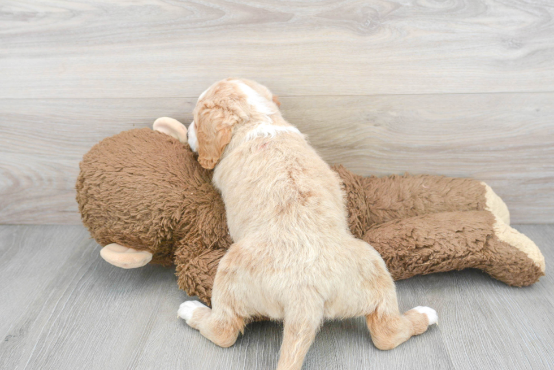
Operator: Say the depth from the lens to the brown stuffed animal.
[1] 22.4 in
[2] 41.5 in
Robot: 1
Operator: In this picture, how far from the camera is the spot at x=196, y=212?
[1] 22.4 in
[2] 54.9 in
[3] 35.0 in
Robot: 1
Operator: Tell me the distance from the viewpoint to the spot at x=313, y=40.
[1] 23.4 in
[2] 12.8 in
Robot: 1
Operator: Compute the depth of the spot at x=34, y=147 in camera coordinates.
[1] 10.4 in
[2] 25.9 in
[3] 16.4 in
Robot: 2
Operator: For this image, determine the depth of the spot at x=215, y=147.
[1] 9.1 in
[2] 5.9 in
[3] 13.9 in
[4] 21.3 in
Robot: 4
